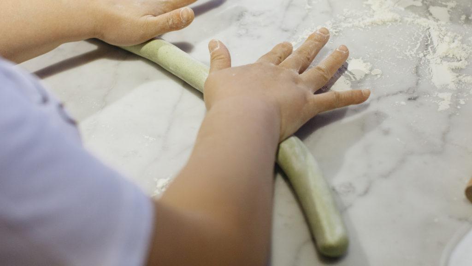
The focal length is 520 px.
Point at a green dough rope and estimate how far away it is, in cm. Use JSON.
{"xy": [286, 156], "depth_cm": 52.2}
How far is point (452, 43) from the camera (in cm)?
66.4
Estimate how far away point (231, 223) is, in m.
0.422
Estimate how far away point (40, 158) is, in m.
0.326
